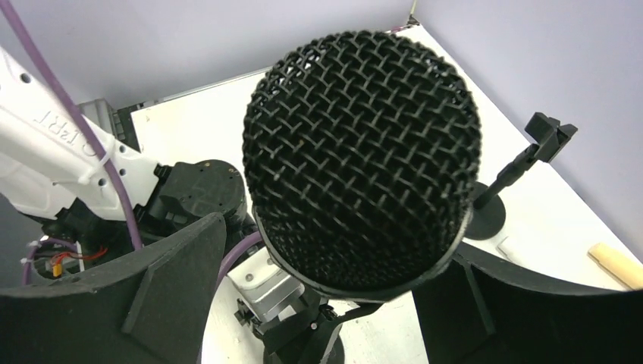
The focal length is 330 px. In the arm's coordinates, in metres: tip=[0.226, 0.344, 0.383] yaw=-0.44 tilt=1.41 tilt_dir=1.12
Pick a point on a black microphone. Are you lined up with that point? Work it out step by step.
Black microphone: pixel (362, 121)
Where the gripper would land, going straight down: (312, 221)
Error right in the image: about 0.008 m
Error up in the image: about -0.015 m (as if seen from straight overhead; perspective puts the point's pixel above the landing spot)
Image right, in the arm's axes = (cos(yaw), sin(yaw)) = (cos(-0.44), sin(-0.44)) = (0.905, -0.426)
Image up, in the arm's axes = (-sin(yaw), cos(yaw)) = (0.426, 0.905)
Move = error right * image right + error up * image up = 0.008 * (0.905, -0.426) + (-0.015) * (0.426, 0.905) = (0.001, -0.017) m
Target = tip + move = (0.226, 0.344) + (0.001, -0.017) = (0.227, 0.327) m
Distance to move = sqrt(0.001^2 + (-0.017)^2) = 0.017 m
Lined up (within 0.02 m)? 0.017 < 0.02, so yes
